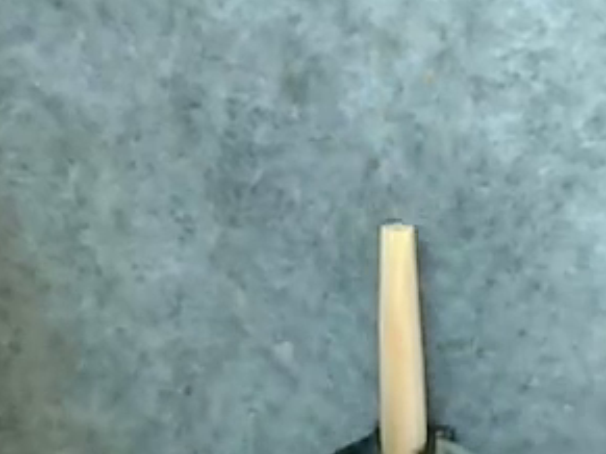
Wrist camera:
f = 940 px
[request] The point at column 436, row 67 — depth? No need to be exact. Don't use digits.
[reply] Ten centimetres
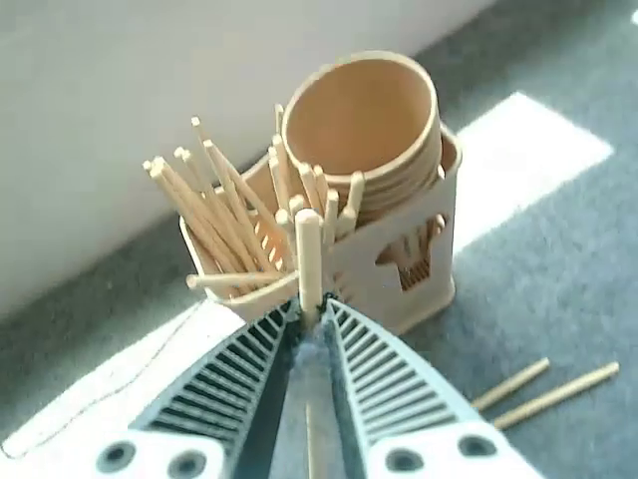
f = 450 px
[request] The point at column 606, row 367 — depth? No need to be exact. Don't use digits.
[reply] Thirty centimetres
